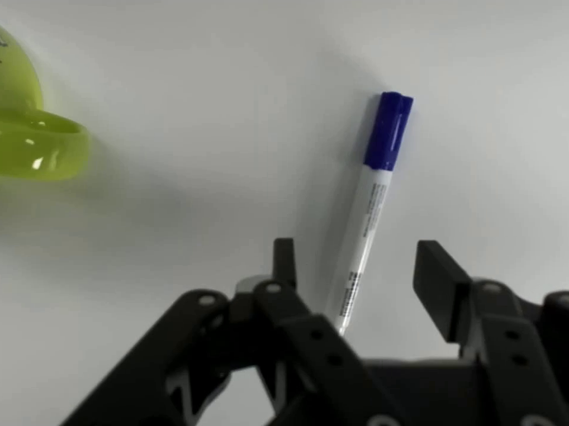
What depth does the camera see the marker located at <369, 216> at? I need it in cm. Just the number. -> 23.4
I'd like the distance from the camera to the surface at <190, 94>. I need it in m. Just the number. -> 0.212
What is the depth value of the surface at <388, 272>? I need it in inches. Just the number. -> 9.6
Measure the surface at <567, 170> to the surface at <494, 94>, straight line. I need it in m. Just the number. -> 0.062
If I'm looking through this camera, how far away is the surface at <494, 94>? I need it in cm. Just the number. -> 22.7
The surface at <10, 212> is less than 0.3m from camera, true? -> yes
